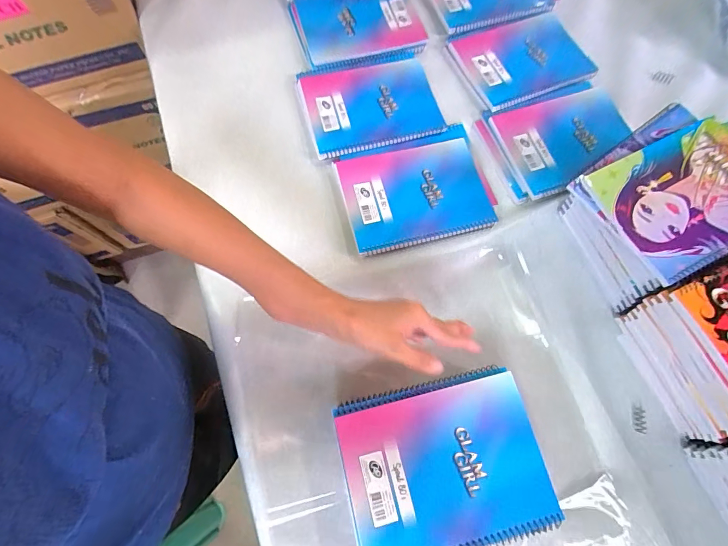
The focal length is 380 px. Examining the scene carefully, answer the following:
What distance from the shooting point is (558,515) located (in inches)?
14.66

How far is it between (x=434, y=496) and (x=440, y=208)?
0.353 m

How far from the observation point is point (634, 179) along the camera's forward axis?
0.439 metres

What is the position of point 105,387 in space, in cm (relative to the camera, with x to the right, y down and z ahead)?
(-18.8, 8.4, 27.7)

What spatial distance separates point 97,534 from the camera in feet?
1.004

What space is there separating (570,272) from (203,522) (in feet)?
3.836

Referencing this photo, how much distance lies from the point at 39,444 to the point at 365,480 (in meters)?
0.268

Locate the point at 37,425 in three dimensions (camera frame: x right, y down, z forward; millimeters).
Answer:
(-187, 87, 217)

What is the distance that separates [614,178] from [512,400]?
0.922 ft

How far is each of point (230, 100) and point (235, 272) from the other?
389 millimetres

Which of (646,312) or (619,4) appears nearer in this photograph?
(646,312)

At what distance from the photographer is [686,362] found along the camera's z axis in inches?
15.88

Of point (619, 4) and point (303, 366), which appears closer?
point (303, 366)

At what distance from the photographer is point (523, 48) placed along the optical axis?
25.15 inches

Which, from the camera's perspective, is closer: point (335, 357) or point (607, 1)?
point (335, 357)

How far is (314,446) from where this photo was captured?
0.442m

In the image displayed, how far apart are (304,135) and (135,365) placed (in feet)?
1.244

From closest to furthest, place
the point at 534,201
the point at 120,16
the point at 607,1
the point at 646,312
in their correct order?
the point at 646,312
the point at 534,201
the point at 120,16
the point at 607,1

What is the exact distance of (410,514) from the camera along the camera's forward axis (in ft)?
1.211

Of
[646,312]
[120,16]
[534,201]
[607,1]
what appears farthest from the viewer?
[607,1]

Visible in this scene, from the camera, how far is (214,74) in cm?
63.3

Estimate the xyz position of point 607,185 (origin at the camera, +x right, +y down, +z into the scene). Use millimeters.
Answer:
(279, -101, 437)

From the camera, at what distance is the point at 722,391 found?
0.379m
